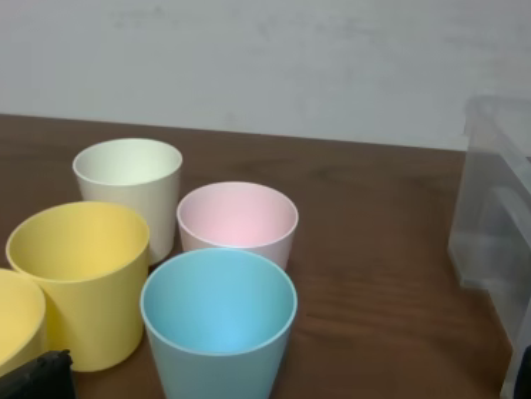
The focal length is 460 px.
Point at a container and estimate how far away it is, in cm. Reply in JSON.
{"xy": [508, 210], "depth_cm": 28.6}
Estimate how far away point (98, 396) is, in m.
0.269
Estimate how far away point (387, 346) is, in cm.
32.1
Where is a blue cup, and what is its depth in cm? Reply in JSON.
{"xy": [218, 295], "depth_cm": 27.3}
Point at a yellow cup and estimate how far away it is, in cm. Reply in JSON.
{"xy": [76, 248], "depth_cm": 29.6}
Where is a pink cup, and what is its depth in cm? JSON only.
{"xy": [234, 214], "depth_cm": 33.5}
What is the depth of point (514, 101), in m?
0.372
